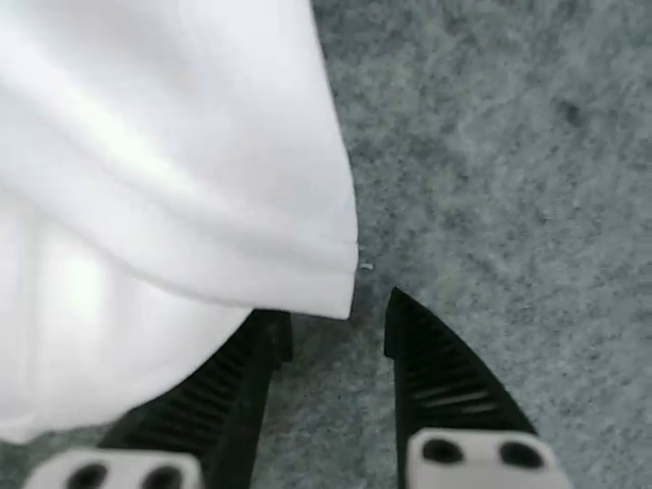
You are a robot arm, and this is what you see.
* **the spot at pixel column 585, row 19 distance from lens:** 10.9 cm
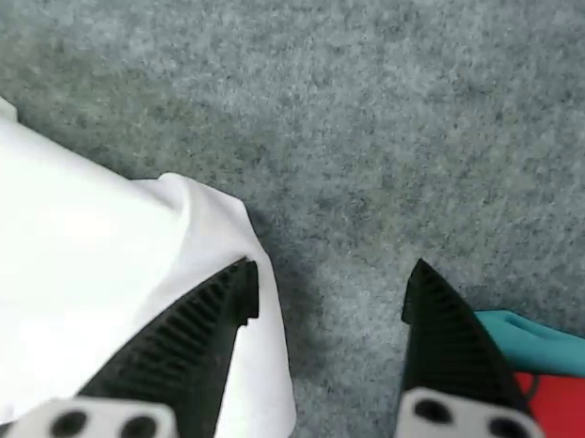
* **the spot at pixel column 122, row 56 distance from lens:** 13.6 cm
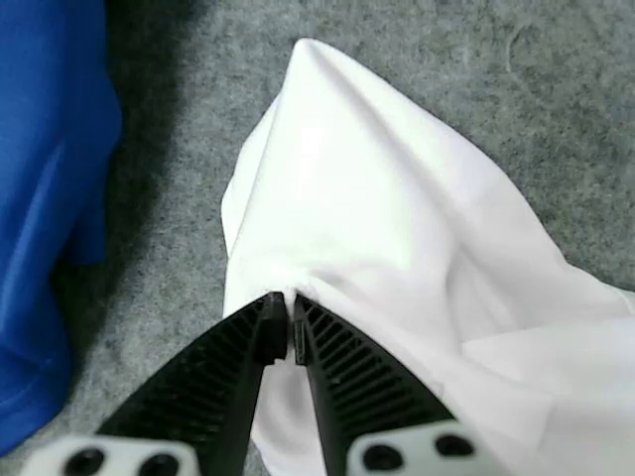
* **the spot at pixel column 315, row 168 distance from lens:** 12.7 cm
